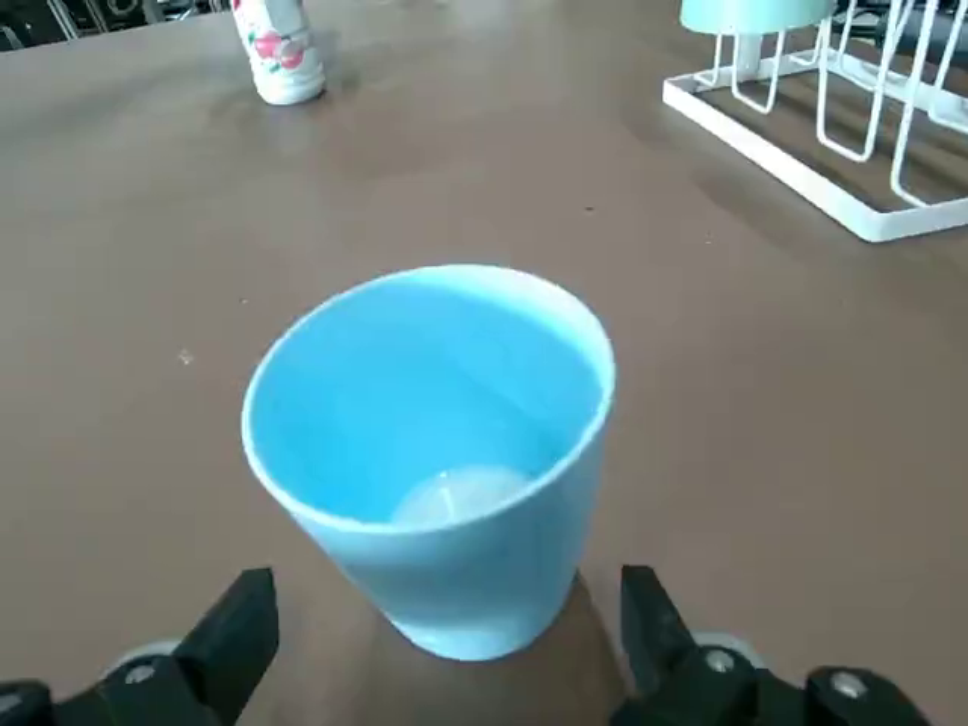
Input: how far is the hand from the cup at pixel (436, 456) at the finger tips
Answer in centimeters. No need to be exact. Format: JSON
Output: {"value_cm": 4}
